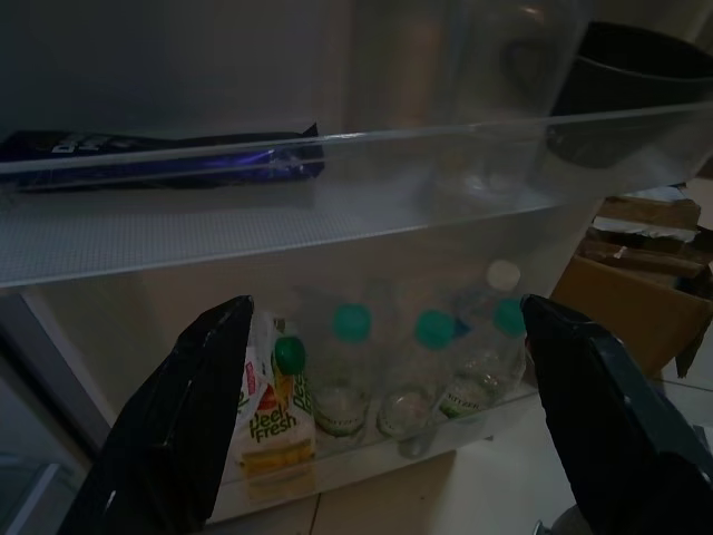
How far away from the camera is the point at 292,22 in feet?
0.878

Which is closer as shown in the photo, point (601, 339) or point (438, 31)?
point (601, 339)

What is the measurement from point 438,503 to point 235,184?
2.241 ft

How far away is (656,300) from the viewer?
897 mm

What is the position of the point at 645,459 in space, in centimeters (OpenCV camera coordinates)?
(4.1, 2.8, 6.6)

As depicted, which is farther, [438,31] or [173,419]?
[438,31]

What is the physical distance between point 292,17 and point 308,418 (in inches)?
11.37

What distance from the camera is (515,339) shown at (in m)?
0.396

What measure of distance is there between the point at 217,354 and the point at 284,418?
0.287 metres

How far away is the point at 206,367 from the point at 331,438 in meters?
0.371

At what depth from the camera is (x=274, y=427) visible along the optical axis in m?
0.351

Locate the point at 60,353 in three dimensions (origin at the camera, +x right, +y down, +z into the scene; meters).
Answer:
(-0.218, 0.063, 0.327)

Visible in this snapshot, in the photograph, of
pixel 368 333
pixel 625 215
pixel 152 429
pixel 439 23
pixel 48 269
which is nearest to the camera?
pixel 152 429

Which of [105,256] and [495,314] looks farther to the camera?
[495,314]

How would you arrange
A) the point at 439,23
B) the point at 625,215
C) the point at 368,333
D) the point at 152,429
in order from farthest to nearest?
the point at 625,215
the point at 368,333
the point at 439,23
the point at 152,429

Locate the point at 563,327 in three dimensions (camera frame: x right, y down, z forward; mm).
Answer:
(40, 12, 90)

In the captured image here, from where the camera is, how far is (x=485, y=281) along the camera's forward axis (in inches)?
16.08

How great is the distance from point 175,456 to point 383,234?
18.0 centimetres

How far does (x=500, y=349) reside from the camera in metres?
0.415

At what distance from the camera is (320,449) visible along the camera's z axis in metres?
0.410

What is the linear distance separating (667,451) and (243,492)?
41.5 cm

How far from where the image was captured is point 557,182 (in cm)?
27.4

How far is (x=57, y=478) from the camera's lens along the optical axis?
0.483 meters
